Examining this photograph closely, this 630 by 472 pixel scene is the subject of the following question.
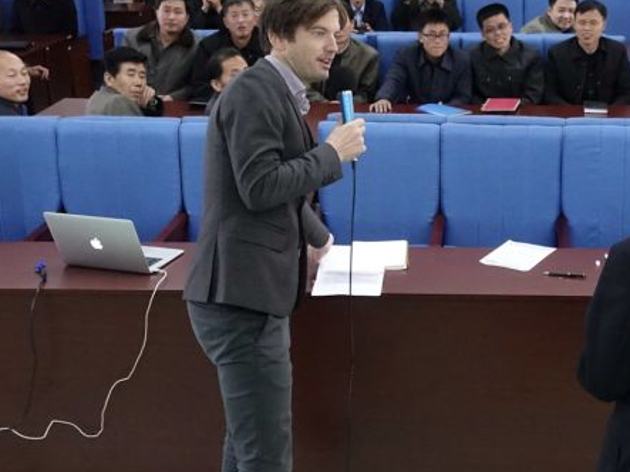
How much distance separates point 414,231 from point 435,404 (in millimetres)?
950

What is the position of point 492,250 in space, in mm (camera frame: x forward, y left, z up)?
(3094, -535, -45)

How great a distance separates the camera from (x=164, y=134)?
12.3ft

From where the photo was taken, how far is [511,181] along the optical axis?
3.60 meters

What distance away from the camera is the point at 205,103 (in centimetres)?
533

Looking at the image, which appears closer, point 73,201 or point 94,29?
point 73,201

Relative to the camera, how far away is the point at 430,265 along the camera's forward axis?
2991mm

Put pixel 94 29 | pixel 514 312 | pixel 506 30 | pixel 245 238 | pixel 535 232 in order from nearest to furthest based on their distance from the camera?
pixel 245 238
pixel 514 312
pixel 535 232
pixel 506 30
pixel 94 29

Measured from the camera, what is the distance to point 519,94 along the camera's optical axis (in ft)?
17.4

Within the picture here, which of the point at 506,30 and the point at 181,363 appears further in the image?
the point at 506,30

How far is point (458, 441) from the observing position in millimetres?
2950

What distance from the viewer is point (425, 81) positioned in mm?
5443

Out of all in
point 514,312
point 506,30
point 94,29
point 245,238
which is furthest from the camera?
point 94,29

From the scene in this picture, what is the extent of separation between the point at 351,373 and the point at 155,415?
0.58 meters

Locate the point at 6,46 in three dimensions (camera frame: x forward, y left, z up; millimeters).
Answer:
(6923, 1935, 1214)

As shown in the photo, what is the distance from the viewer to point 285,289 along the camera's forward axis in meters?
2.13

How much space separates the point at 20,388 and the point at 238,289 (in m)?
1.23

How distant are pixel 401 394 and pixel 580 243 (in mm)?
1064

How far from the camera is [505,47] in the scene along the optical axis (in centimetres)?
528

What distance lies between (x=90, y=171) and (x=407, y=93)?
2150 millimetres

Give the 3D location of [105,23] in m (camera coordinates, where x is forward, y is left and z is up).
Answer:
(8.78, 1.68, 1.74)

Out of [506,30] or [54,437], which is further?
[506,30]

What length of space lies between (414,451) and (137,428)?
79cm
